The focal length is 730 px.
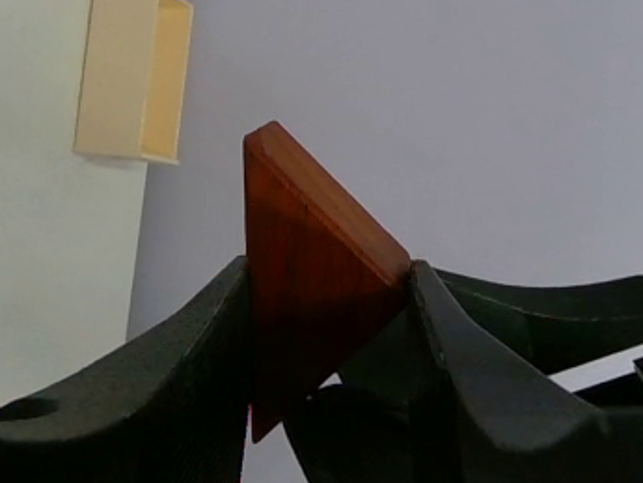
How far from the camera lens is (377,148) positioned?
0.817m

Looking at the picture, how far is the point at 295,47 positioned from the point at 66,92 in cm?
27.7

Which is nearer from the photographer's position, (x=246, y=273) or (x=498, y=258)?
(x=246, y=273)

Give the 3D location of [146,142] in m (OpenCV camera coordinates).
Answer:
(-0.174, -0.100, 0.733)

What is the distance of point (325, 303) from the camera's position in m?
0.115

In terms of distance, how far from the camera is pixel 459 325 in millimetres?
104

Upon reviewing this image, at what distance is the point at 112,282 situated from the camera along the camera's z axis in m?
0.797

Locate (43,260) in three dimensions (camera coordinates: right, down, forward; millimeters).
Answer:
(-252, 16, 680)

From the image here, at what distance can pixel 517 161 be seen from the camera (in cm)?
77.8

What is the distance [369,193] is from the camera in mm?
819

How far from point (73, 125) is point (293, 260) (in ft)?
2.033

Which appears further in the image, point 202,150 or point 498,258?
point 202,150

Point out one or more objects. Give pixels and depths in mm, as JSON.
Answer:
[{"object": "reddish-brown wedge", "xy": [304, 263], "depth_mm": 134}]

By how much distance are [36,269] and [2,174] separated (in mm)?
100

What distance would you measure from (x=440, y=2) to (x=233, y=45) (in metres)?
0.250

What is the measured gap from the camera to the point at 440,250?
798 millimetres

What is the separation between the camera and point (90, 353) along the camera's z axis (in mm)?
773

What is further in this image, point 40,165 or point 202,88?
point 202,88
